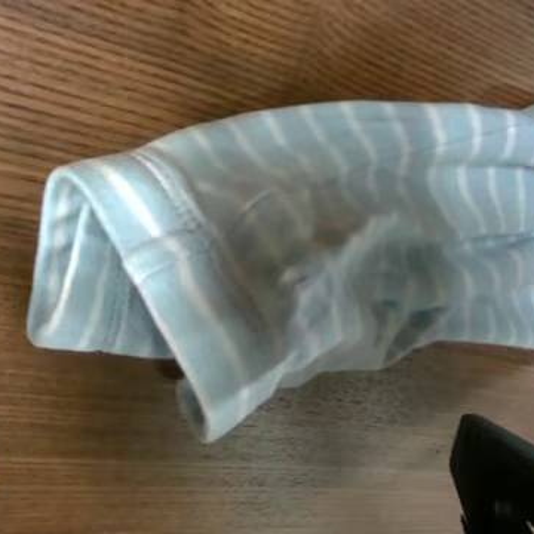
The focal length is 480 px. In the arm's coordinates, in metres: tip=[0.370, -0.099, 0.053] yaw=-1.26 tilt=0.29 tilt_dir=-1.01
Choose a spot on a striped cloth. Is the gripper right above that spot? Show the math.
Striped cloth: pixel (313, 238)
Spot straight below the gripper: (177, 331)
Offset right in the picture ≈ 0.046 m
Offset up in the picture ≈ 0.020 m
Picture right, in the arm's axes = (cos(yaw), sin(yaw)) = (cos(-1.26), sin(-1.26)) = (0.306, -0.952)
Picture up, in the arm's axes = (-sin(yaw), cos(yaw)) = (0.952, 0.306)
Move = offset right * picture right + offset up * picture up = 0.046 * (0.306, -0.952) + 0.020 * (0.952, 0.306) = (0.033, -0.038) m
Target = tip + move = (0.370, -0.099) + (0.033, -0.038) = (0.403, -0.137) m
Length of the move = sqrt(0.033^2 + (-0.038)^2) = 0.050 m
Lined up (within 0.02 m)? 0.050 >= 0.02, so no
